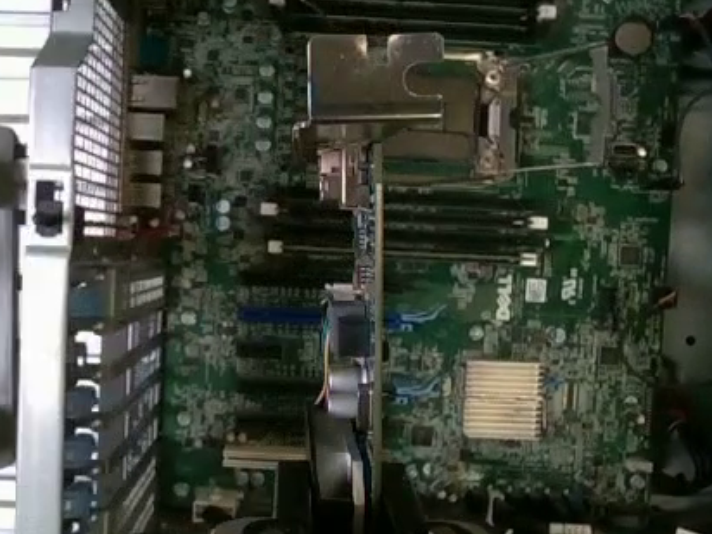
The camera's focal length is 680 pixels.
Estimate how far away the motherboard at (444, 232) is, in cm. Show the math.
Actual size ≈ 28.7 cm
Edge pixels: (161, 240), (667, 226)
Apparent size = sqrt((667 - 161)^2 + (240 - 226)^2) = 506 px
Depth = focal length * actual size / apparent size = 680 * 28.7 / 506 = 38.6 cm
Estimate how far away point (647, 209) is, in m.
0.38
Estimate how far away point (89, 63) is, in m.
0.29
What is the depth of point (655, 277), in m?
0.38
